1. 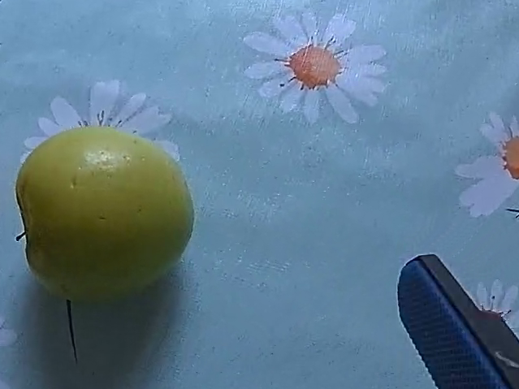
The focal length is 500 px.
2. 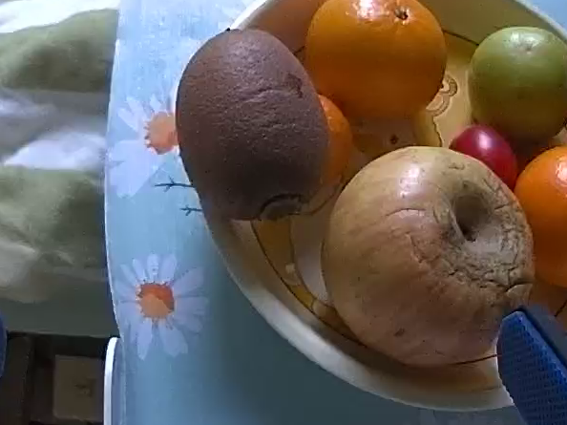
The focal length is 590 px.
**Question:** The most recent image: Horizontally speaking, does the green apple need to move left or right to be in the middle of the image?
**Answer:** left

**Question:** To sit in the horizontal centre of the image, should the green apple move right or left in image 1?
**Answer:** right

